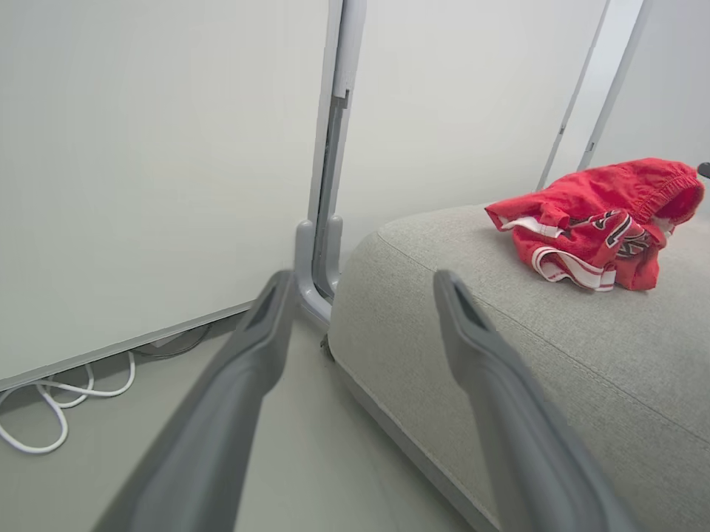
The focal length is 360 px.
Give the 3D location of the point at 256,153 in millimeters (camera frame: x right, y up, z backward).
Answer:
(-165, 190, -613)

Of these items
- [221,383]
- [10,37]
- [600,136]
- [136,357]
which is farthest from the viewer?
[600,136]

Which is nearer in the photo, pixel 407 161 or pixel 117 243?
pixel 117 243

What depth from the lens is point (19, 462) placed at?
0.501 metres

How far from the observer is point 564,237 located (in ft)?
1.271

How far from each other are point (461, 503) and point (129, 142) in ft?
2.058

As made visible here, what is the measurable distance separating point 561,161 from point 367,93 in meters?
1.026

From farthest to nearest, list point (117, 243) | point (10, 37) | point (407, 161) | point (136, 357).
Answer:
point (407, 161)
point (136, 357)
point (117, 243)
point (10, 37)

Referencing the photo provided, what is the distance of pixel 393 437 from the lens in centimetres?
53.1

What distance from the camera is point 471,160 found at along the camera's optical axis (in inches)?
40.41

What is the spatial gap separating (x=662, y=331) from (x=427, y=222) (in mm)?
304

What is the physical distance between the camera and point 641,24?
104.4 centimetres

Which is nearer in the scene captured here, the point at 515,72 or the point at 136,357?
the point at 136,357

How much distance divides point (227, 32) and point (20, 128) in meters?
0.279

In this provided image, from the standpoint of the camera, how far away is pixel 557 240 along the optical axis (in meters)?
0.385

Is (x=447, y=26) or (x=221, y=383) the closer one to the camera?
(x=221, y=383)

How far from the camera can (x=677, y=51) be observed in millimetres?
981

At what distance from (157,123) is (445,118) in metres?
0.639

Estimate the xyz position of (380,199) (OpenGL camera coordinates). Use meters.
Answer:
(0.062, 0.161, -0.868)

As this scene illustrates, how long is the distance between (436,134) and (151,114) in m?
0.624

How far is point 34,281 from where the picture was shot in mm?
493

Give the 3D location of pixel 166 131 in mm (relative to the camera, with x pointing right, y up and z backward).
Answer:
(-263, 188, -511)

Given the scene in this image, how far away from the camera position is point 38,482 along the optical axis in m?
0.482
